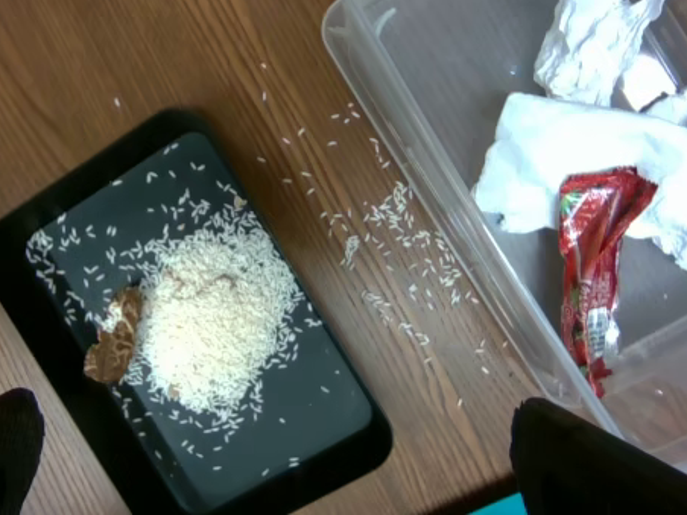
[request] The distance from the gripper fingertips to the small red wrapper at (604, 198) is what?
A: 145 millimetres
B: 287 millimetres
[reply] B: 287 millimetres
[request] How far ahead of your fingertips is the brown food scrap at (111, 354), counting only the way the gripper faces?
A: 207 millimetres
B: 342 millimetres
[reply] A: 207 millimetres
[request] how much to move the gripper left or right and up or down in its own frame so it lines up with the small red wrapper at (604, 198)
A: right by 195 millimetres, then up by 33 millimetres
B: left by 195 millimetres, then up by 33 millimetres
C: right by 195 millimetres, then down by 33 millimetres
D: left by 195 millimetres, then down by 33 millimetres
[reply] C: right by 195 millimetres, then down by 33 millimetres
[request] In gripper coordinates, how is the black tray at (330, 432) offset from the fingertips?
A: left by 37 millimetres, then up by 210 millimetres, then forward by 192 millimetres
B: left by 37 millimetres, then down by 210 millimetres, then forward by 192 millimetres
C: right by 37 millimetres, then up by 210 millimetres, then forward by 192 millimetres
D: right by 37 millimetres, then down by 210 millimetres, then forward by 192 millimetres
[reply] D: right by 37 millimetres, then down by 210 millimetres, then forward by 192 millimetres
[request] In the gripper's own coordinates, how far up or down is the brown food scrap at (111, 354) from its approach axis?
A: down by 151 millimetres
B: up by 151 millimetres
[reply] A: down by 151 millimetres
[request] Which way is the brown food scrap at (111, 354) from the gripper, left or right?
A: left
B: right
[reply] A: left
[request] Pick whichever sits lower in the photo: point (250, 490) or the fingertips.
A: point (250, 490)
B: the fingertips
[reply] A: point (250, 490)
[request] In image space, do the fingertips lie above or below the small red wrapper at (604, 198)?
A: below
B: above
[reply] A: below
